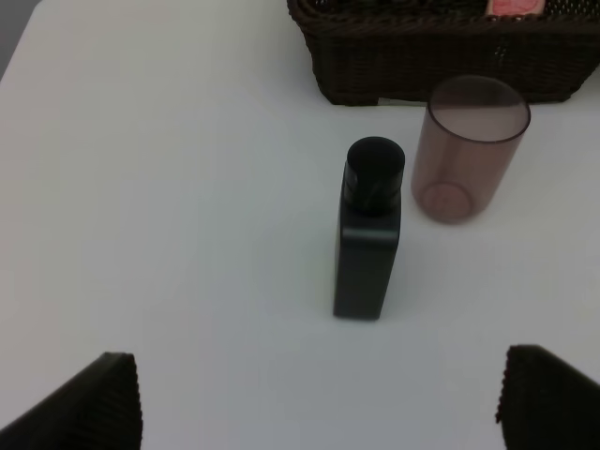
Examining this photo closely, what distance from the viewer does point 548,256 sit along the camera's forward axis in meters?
0.418

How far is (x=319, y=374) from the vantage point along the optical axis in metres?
0.362

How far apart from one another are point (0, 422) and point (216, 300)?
0.146m

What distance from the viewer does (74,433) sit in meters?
0.091

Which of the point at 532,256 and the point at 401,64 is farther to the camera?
the point at 401,64

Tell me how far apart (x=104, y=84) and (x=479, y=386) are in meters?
0.405

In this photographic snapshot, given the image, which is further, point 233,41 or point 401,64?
point 233,41

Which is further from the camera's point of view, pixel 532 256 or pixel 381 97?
pixel 381 97

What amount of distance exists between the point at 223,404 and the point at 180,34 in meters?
0.379

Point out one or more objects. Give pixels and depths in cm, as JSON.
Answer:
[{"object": "pump bottle", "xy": [367, 235], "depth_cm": 31.4}]

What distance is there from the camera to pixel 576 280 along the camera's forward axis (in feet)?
1.332

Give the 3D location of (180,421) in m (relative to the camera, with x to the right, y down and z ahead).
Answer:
(-0.074, 0.116, 0.343)

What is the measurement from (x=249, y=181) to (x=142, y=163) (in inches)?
3.53

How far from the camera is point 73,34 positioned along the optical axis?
0.565 metres

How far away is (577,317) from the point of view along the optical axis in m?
0.388

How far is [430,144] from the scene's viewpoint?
0.387 meters

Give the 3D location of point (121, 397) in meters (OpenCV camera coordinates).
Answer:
(-0.035, 0.032, 0.110)

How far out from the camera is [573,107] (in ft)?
1.675
